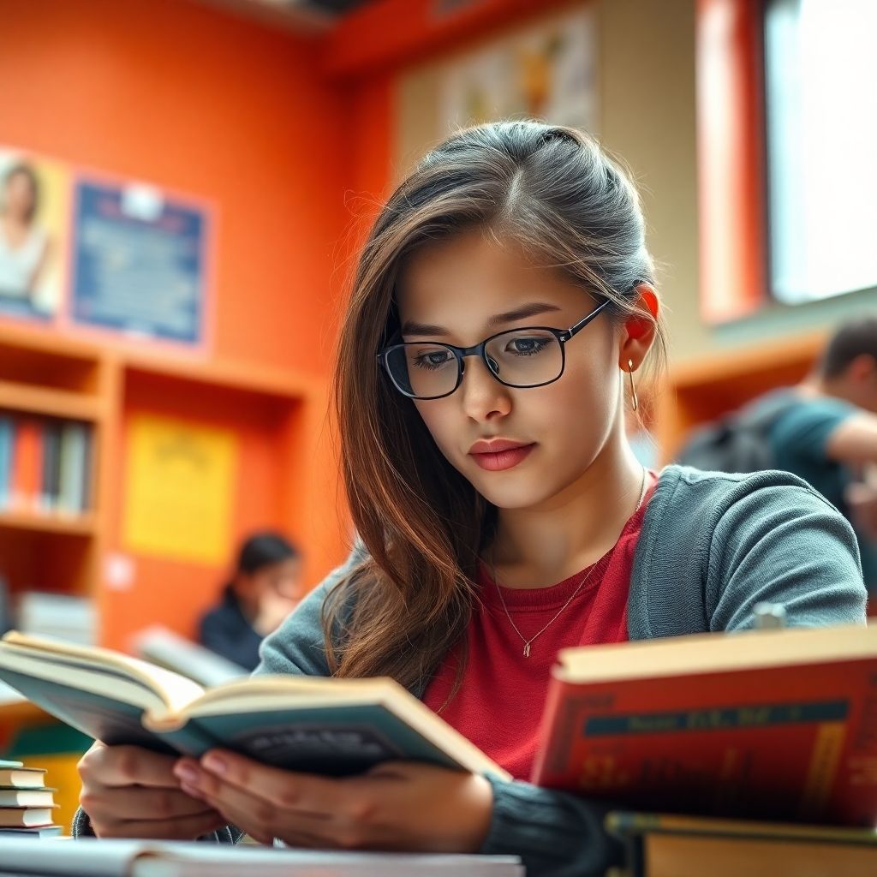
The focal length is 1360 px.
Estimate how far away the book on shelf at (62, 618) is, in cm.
408.2
